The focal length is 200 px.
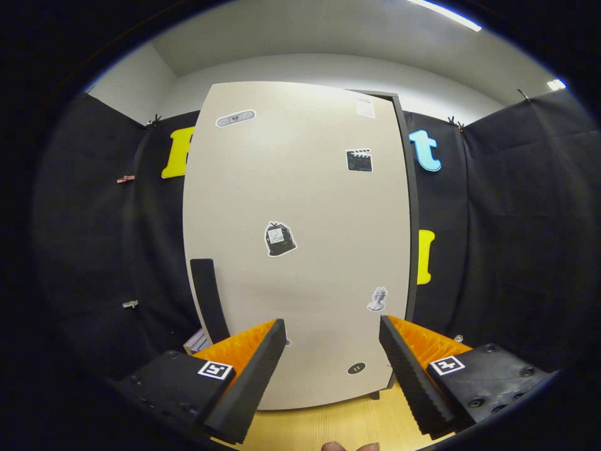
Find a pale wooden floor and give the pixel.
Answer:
(325,429)

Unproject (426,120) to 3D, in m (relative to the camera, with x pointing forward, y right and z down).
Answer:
(0.878, 0.692, -0.718)

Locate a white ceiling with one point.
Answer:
(325, 37)

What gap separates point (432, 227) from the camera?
0.860 m

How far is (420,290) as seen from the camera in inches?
33.48

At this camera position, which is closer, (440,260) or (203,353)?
(203,353)

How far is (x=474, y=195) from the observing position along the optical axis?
82.5 cm

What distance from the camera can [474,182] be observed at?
0.817 m

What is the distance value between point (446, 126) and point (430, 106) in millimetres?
180

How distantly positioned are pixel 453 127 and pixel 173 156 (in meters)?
1.551

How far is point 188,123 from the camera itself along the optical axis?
769mm

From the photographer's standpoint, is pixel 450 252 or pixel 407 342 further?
pixel 450 252

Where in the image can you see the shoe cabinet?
(300, 251)

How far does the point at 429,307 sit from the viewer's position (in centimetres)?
85.0

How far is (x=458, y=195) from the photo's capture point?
2.838 feet

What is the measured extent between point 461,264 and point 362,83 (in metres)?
1.332

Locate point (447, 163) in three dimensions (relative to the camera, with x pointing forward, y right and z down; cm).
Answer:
(86.8, 78.5, -40.6)

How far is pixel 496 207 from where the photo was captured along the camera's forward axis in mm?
680

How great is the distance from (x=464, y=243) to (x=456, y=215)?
0.190 m
